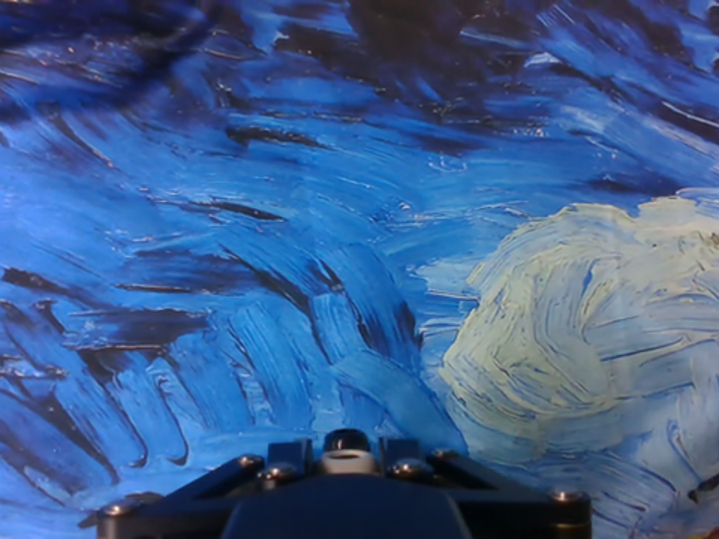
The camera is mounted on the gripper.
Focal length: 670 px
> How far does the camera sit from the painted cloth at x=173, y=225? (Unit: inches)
16.2 inches.
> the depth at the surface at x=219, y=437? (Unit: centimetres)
40.6 centimetres.
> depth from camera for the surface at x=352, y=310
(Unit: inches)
16.2 inches.
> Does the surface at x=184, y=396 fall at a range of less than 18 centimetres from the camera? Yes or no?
No.
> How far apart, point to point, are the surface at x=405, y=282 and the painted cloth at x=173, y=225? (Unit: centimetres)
14.6 centimetres.
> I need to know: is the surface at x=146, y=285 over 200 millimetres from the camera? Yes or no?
Yes.
